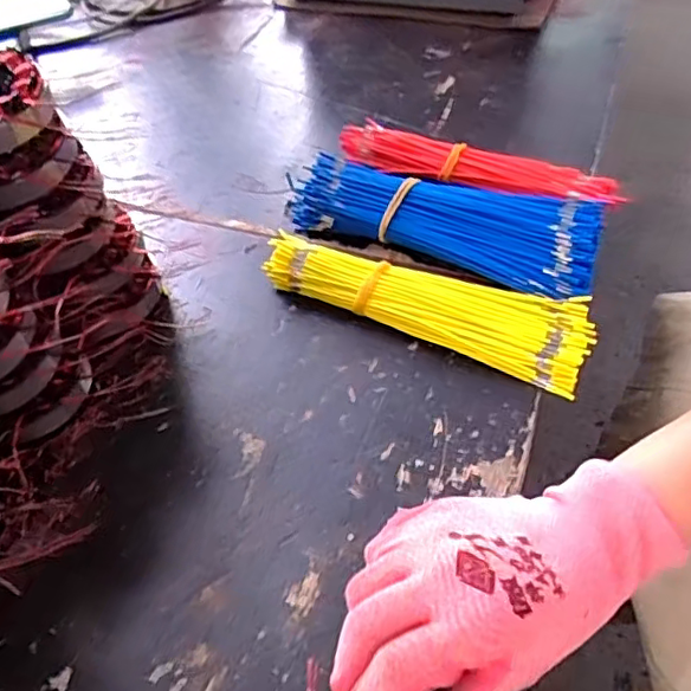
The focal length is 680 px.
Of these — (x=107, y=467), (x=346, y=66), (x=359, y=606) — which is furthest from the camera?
(x=346, y=66)

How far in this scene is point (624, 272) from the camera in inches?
50.67

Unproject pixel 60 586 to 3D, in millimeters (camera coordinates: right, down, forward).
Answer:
(-160, 135, 381)

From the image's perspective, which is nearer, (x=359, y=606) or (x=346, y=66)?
(x=359, y=606)

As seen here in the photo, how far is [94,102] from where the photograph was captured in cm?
75.8

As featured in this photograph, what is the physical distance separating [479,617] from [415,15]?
0.766 m

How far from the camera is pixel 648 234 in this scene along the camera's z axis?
1.356 m

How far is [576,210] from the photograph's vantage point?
512mm

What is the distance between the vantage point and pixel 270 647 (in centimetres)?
34.7

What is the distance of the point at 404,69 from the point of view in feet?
2.475

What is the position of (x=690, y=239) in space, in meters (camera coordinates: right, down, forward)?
(0.697, -0.214, 1.372)

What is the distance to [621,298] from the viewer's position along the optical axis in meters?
1.251

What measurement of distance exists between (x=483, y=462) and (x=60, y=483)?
10.36 inches

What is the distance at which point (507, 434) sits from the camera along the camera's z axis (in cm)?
42.1

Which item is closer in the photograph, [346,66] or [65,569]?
[65,569]

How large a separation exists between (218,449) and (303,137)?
36.9 centimetres

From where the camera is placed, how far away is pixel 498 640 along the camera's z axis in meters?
0.253

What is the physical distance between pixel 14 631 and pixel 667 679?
0.390 meters

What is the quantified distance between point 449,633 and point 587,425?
904 millimetres

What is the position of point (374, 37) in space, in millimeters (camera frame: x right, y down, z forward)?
(35, -369, 813)

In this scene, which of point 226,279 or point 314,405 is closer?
point 314,405

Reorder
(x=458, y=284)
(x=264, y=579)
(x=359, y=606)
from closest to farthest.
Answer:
(x=359, y=606)
(x=264, y=579)
(x=458, y=284)

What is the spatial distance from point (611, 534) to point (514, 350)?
0.600ft
